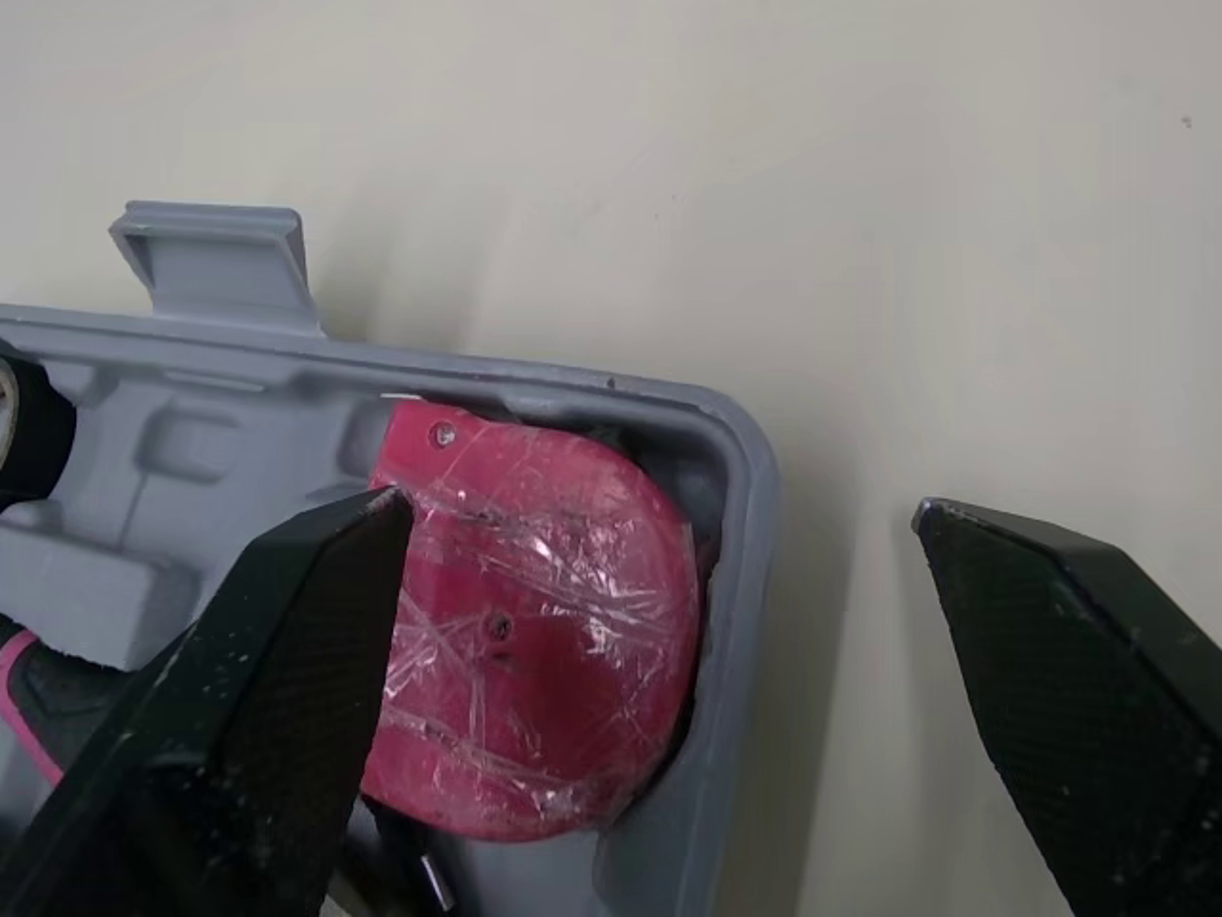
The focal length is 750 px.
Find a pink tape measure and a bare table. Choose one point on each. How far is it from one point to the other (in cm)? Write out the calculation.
Pink tape measure: at (535, 633), depth ~ 10.0 cm
Bare table: at (766, 155), depth ~ 12.8 cm
Difference across the image ~ 8.4 cm
Depth difference = 12.8 - 10.0 = 2.8 cm
Straight-line distance = sqrt(difference across the image**2 + depth difference**2) = sqrt(8.4**2 + 2.8**2) = 8.9 cm
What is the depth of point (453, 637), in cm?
10.4
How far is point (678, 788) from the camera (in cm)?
9.3
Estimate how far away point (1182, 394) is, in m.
0.10
